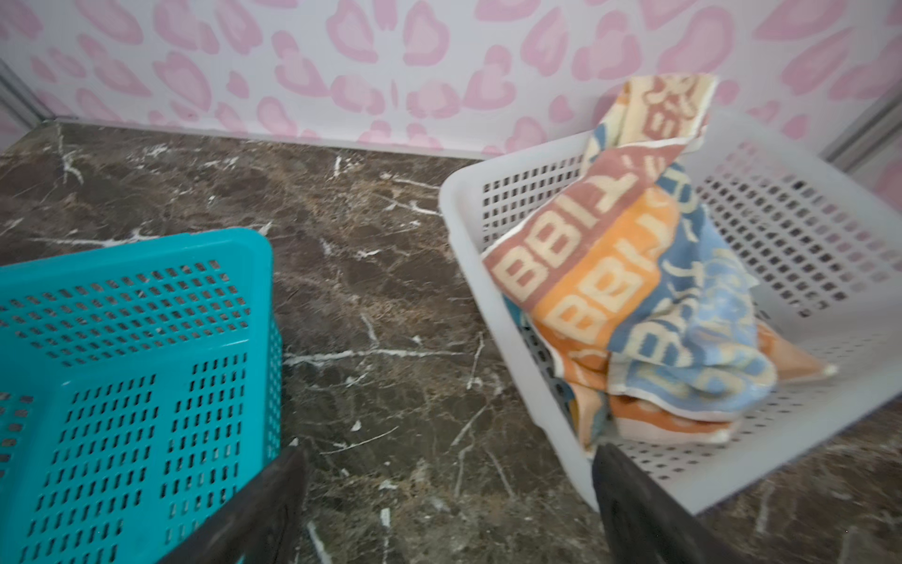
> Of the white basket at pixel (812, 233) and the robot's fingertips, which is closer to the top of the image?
The white basket at pixel (812, 233).
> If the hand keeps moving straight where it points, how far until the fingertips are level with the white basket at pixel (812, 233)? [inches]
8.9 inches.
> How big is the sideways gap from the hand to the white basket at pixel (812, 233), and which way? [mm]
Right 356 millimetres.
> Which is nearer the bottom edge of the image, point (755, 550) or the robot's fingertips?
Point (755, 550).
